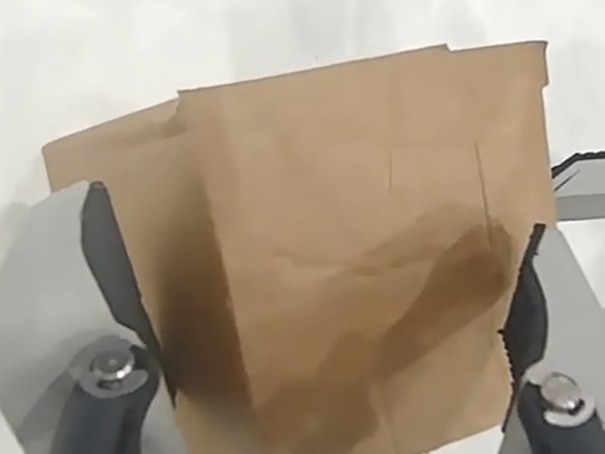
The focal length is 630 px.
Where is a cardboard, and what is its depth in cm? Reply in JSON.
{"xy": [330, 231], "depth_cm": 11.5}
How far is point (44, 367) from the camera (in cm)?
8.7
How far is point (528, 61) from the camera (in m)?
0.132
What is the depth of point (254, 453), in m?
0.118
